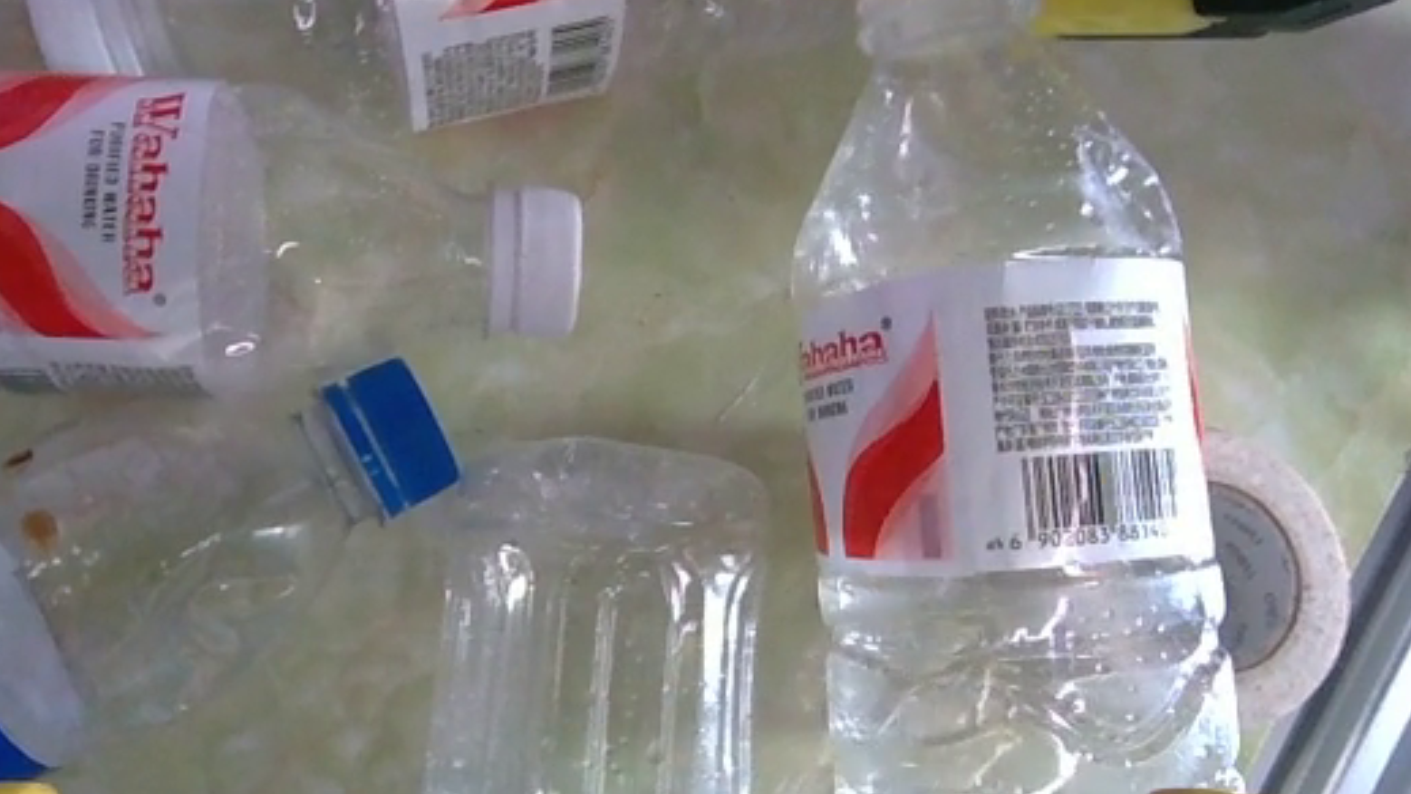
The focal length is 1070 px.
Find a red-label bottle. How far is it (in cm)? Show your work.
Location: (993, 602)
Opposite edges: (820, 558), (1210, 527)
Size in the image = sqrt((1210 - 820)**2 + (558 - 527)**2) = 391 px
Actual size ~ 6.3 cm
Distance = focal length * actual size / size in the image = 1070 * 6.3 / 391 = 17.2 cm
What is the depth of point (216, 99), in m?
0.20
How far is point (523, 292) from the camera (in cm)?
22.0
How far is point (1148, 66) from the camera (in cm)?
29.7
